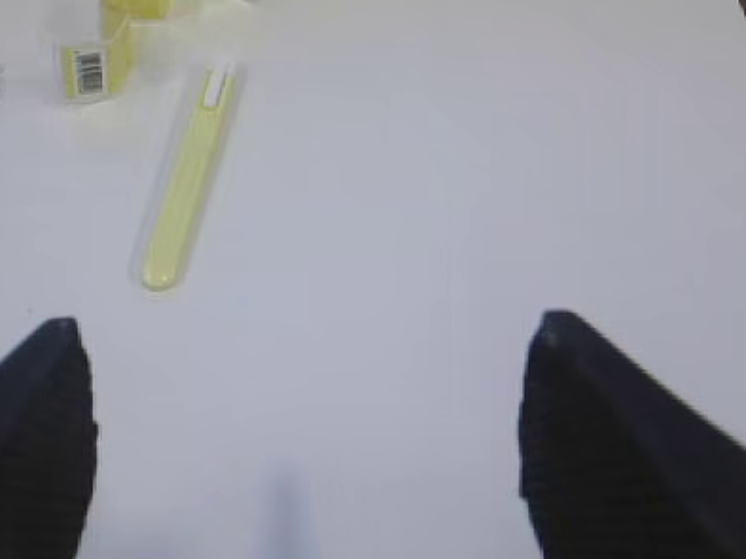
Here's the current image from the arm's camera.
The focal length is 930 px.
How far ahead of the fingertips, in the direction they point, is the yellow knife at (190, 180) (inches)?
11
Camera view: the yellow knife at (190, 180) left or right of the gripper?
left
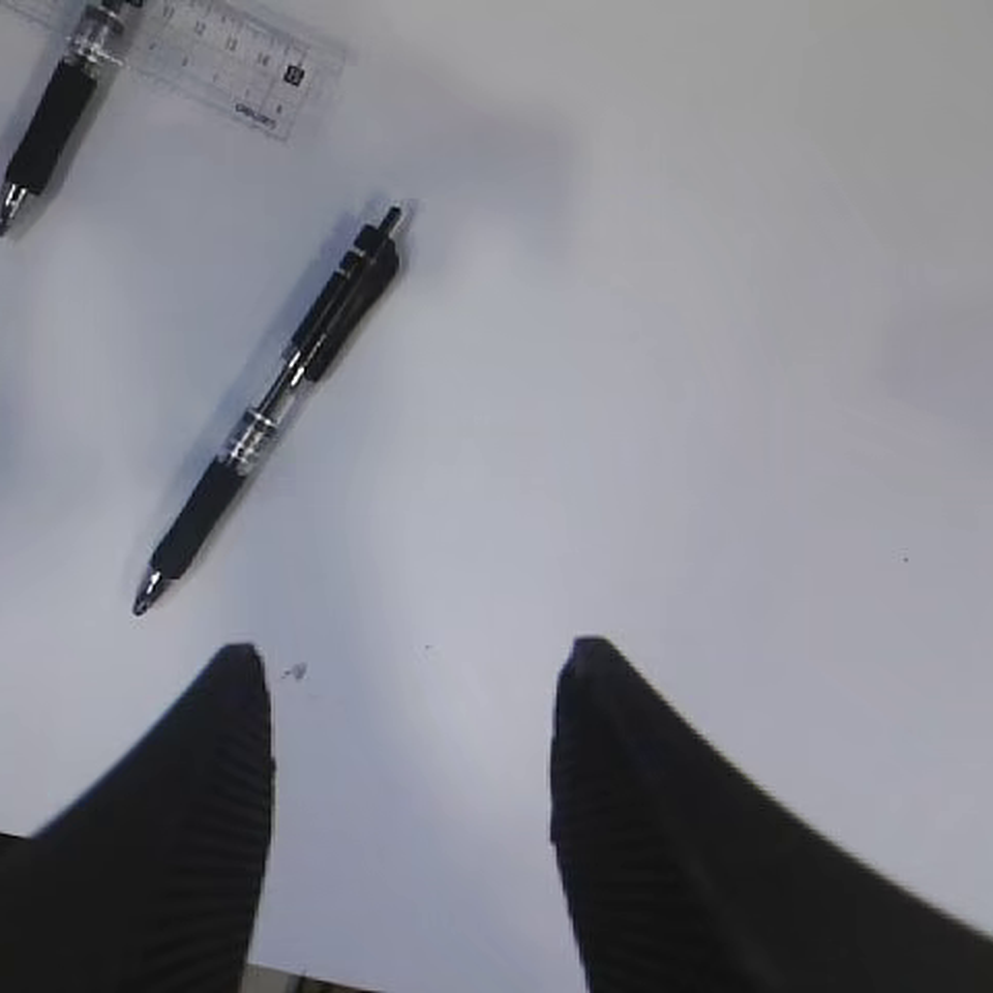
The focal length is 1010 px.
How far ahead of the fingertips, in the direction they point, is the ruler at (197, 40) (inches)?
9
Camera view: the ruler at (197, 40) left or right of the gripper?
left
